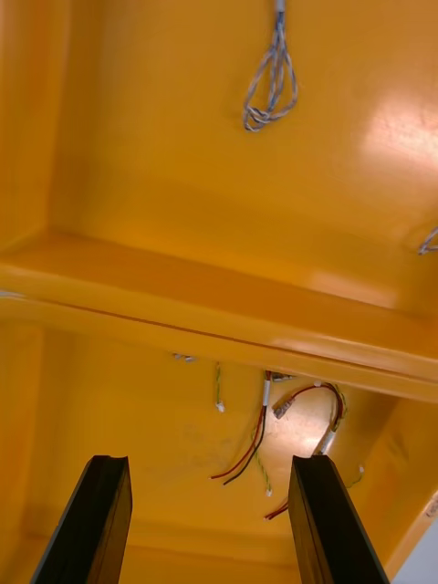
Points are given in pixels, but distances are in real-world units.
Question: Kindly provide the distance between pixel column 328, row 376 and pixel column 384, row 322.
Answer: Best guess: 6.5 cm.

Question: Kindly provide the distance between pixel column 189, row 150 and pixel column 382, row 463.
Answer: Best guess: 30.5 cm.

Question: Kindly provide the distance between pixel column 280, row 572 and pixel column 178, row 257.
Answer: Best guess: 36.5 cm.

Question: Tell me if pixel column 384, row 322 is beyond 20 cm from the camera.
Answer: yes

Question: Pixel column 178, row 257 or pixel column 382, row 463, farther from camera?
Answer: That would be pixel column 382, row 463.

